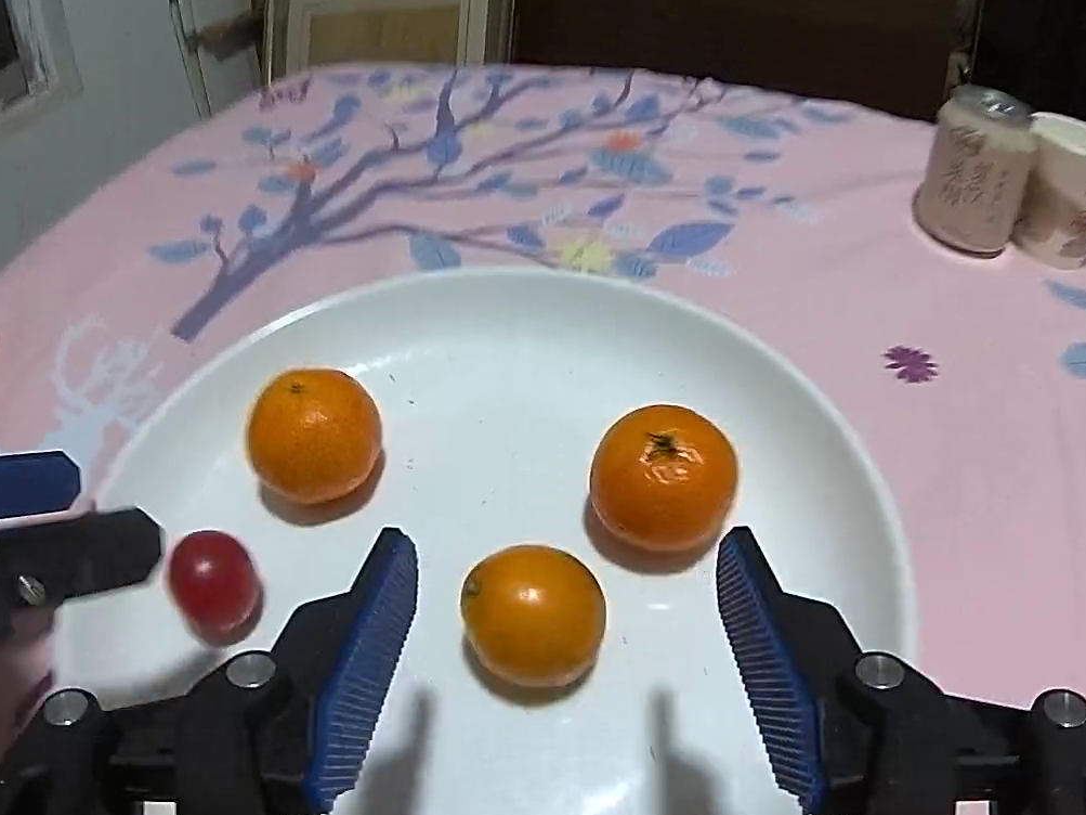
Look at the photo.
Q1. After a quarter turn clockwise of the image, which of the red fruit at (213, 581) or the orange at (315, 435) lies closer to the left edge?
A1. the red fruit

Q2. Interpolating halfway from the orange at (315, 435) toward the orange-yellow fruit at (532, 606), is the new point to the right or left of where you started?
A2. right

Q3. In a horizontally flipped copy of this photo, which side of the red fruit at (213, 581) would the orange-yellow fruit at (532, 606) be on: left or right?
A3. left

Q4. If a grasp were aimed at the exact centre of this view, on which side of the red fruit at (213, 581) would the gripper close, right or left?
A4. right

